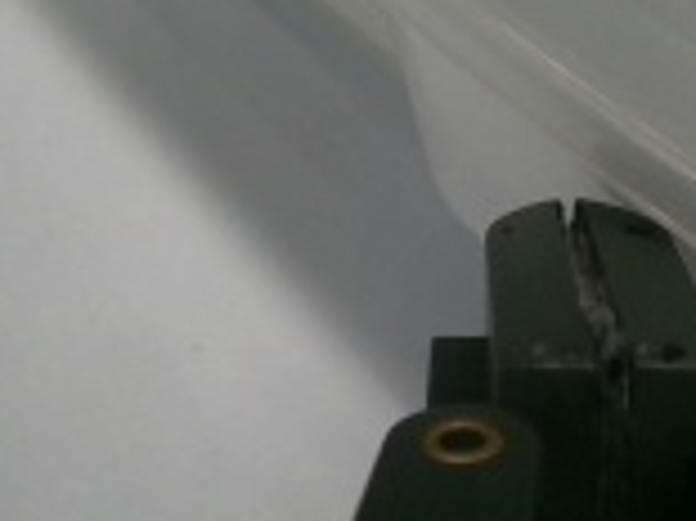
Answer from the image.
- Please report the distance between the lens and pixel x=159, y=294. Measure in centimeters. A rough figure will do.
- That's 19 cm.
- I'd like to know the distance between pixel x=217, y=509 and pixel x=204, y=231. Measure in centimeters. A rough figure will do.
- Somewhere around 6 cm.
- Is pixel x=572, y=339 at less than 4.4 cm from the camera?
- nope
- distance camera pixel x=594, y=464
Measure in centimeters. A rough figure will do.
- About 8 cm from the camera.
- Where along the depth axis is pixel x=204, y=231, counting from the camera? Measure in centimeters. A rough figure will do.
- Roughly 20 cm from the viewpoint.
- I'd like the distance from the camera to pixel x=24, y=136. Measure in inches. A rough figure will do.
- 9 in or so.
